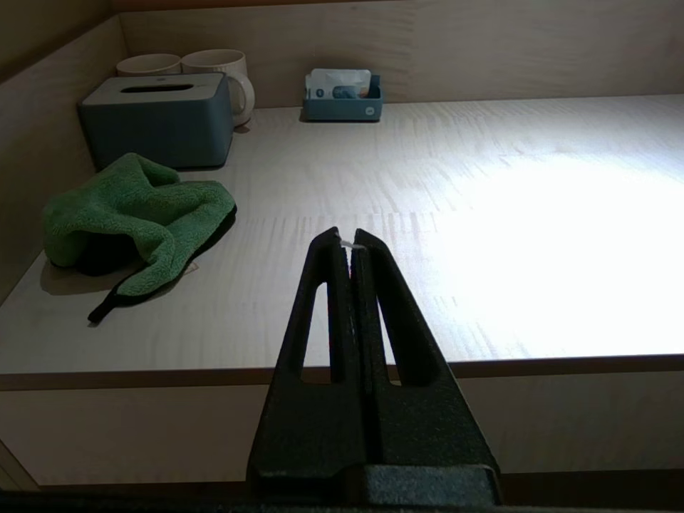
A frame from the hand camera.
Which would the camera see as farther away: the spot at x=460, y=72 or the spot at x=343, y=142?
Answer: The spot at x=460, y=72.
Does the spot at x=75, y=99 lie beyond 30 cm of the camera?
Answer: Yes.
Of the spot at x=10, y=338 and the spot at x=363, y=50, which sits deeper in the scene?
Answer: The spot at x=363, y=50.
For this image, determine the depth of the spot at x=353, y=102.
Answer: 68.1 cm.
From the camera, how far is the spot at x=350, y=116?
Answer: 69.3 cm.
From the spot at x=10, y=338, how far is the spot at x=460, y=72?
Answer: 69.7 cm.
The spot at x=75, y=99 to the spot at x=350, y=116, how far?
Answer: 37.0 cm.
